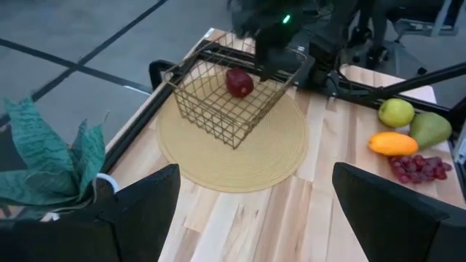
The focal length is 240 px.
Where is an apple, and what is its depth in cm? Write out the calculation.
Position in the image: (239, 82)
Edges: (239, 68), (239, 97)
Size in pixels = 97 − 68 = 29 px
Actual size ≈ 7.6 cm
Depth = focal length × actual size ÷ size in pixels = 240 × 7.6 ÷ 29 = 62.9 cm
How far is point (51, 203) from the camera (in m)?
0.29
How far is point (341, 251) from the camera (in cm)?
42.0
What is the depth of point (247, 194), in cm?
47.4
